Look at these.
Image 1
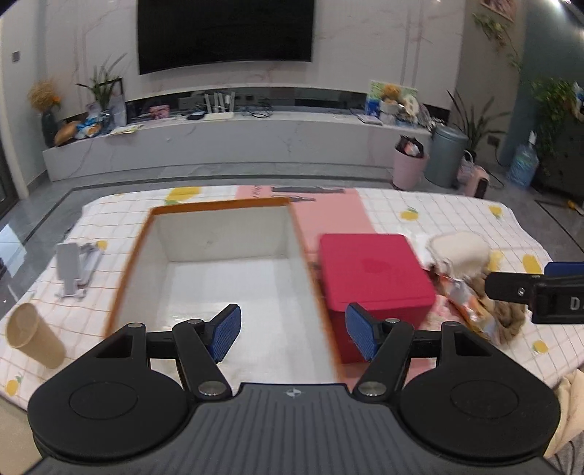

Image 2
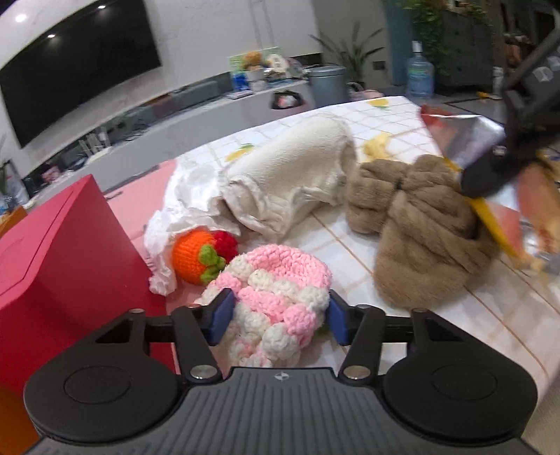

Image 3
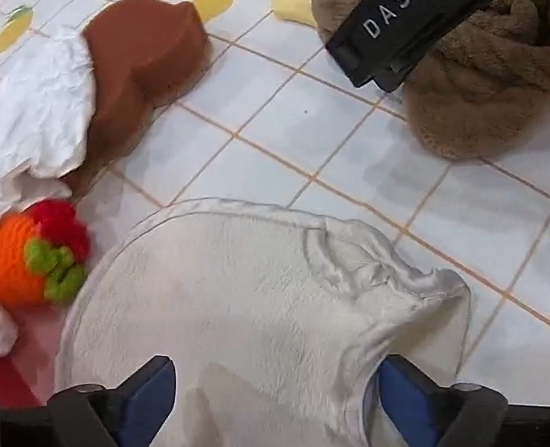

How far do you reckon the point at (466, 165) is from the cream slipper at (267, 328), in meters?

0.11 m

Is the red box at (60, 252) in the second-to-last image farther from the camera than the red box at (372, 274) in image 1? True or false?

False

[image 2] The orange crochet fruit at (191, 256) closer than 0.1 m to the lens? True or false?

False

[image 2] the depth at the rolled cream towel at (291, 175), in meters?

0.21 m

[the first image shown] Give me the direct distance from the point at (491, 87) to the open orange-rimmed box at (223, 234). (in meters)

2.52 m

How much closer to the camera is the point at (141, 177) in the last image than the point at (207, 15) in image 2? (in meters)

0.99 m

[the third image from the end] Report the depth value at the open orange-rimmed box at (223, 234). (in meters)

0.42 m

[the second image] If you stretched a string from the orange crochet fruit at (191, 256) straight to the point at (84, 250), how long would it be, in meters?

0.09 m

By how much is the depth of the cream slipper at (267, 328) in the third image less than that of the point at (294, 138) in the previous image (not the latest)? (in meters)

0.03 m

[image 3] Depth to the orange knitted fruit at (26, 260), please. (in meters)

0.19 m

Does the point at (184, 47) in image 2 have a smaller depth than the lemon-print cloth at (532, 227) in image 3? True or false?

False

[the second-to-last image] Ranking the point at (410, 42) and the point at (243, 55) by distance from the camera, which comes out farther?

The point at (410, 42)

